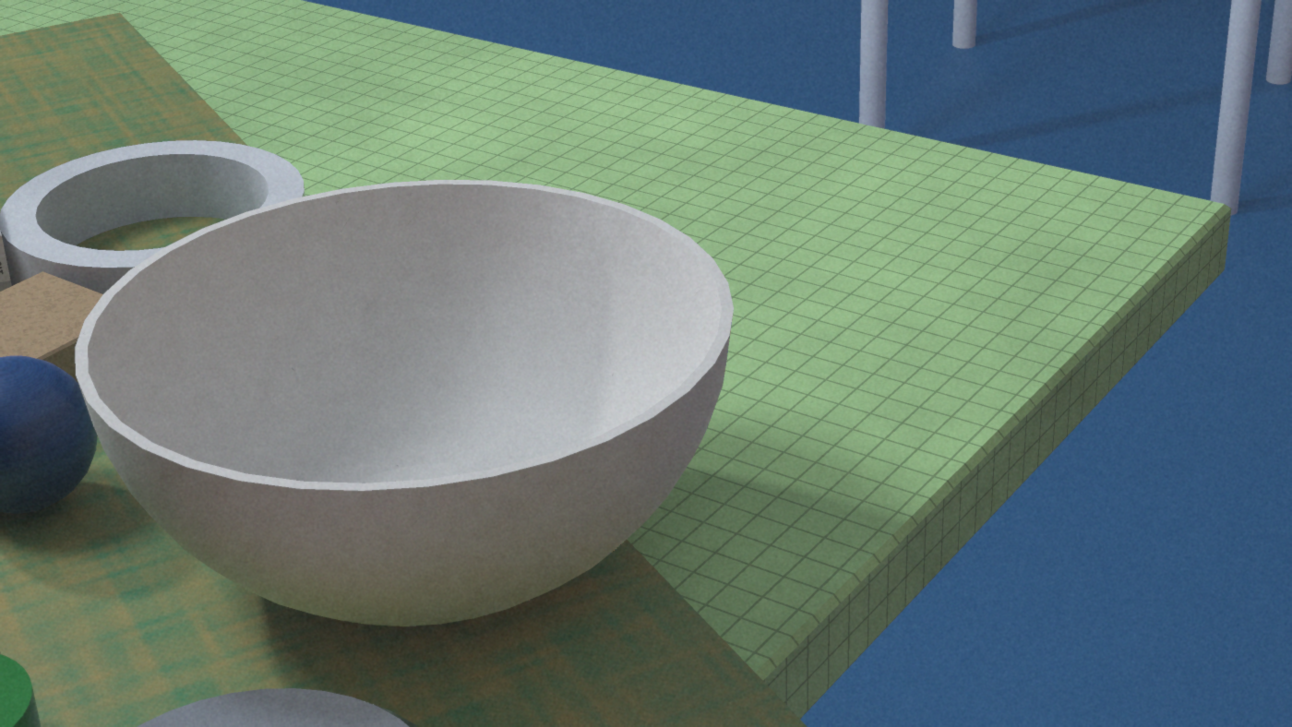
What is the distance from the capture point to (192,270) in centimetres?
57.6

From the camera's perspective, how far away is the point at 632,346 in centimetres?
58.4

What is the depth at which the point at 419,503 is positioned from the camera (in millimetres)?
464

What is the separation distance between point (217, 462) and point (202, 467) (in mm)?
98

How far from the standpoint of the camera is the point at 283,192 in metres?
0.706

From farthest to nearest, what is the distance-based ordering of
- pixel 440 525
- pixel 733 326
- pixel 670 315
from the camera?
pixel 733 326 → pixel 670 315 → pixel 440 525

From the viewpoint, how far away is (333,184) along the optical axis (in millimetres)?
774

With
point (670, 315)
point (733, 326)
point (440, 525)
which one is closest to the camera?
point (440, 525)

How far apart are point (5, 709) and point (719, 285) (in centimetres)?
24.8

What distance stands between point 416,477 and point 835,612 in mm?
124

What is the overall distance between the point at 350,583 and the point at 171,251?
13.1cm

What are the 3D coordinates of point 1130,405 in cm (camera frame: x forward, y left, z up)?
(186.3, -42.5, -3.7)

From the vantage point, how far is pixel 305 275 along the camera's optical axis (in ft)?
1.967

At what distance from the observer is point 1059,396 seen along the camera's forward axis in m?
0.640

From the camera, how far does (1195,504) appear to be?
1.723m

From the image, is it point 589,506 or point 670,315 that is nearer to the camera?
point 589,506

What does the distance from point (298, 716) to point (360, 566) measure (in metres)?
0.043

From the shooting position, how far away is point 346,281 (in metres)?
0.604

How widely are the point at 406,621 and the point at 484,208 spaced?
0.470ft

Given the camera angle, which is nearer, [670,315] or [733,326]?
[670,315]

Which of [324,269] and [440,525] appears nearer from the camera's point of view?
[440,525]

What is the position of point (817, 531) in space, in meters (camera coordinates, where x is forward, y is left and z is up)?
(0.567, -0.046, -0.045)

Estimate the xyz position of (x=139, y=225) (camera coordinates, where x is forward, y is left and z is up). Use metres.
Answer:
(0.744, 0.177, 0.048)
